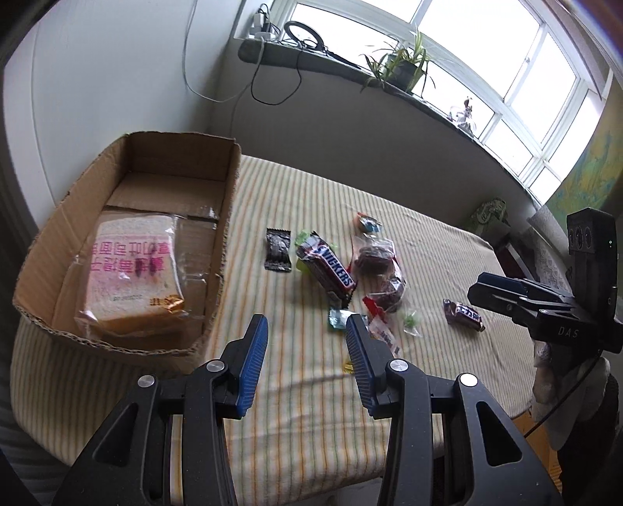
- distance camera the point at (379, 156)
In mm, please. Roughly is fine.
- The point at (379, 156) sits about 725 millimeters away.
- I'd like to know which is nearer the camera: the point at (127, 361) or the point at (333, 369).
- the point at (127, 361)
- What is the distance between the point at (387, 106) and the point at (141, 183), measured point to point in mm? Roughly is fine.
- Roughly 687 millimeters in a straight line.
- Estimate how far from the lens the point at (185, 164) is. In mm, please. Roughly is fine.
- 269 millimeters.
